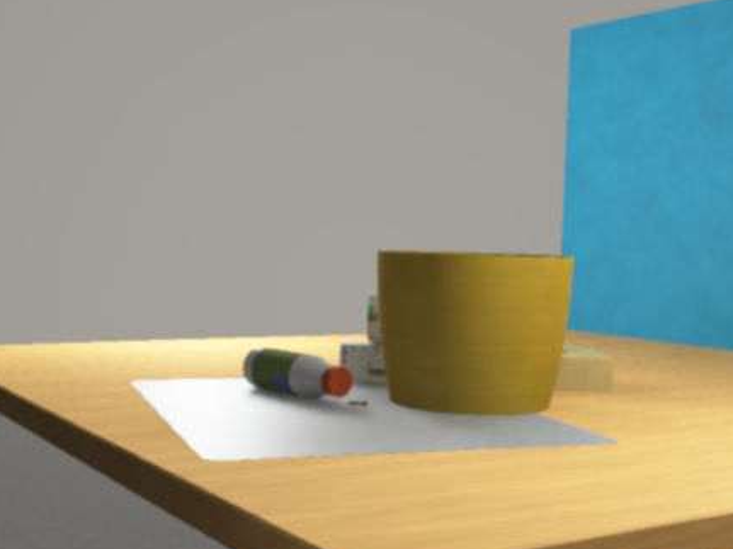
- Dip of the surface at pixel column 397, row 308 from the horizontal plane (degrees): 85
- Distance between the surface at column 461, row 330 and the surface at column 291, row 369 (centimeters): 18.7
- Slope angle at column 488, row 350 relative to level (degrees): 82
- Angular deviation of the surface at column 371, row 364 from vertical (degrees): 0
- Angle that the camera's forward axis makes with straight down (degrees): 88
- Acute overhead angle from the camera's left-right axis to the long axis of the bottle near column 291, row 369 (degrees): 49
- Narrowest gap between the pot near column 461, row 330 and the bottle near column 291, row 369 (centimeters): 3.7
